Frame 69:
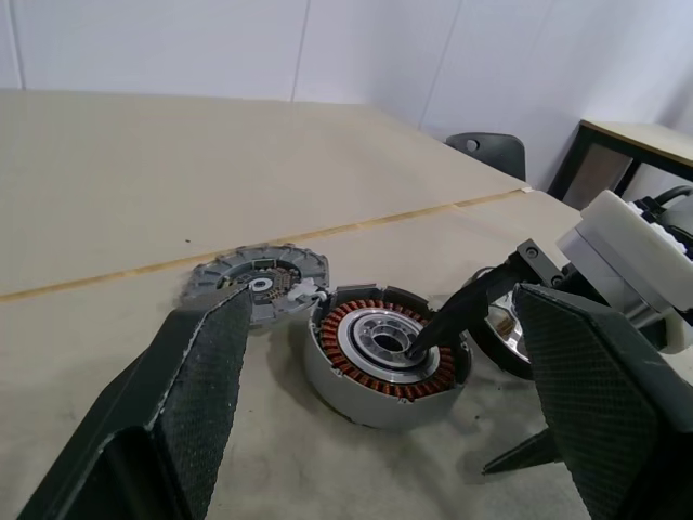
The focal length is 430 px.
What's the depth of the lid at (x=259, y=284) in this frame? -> 10.2 inches
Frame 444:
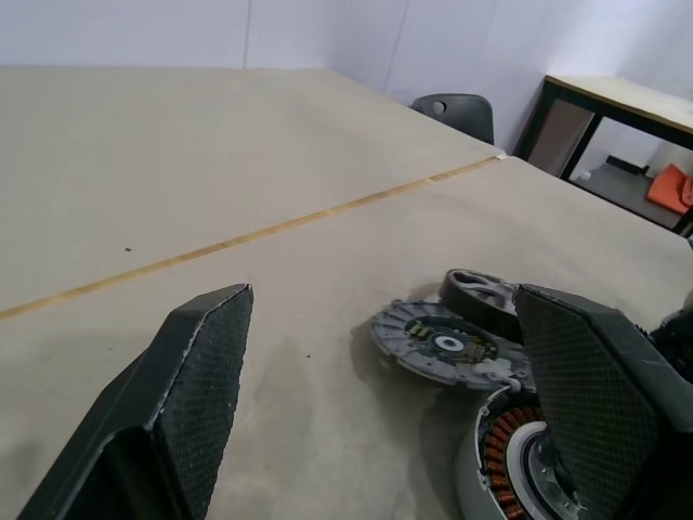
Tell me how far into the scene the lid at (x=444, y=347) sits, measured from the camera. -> 8.6 inches
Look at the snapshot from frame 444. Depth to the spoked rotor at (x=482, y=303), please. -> 9.2 inches
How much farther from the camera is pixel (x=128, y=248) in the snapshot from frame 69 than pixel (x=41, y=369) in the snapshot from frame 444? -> 3.4 inches
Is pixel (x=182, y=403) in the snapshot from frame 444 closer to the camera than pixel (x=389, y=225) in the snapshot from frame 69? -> yes
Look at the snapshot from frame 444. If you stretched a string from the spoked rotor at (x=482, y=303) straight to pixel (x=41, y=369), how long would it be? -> 8.4 inches
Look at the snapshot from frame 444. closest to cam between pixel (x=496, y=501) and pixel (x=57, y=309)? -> pixel (x=496, y=501)
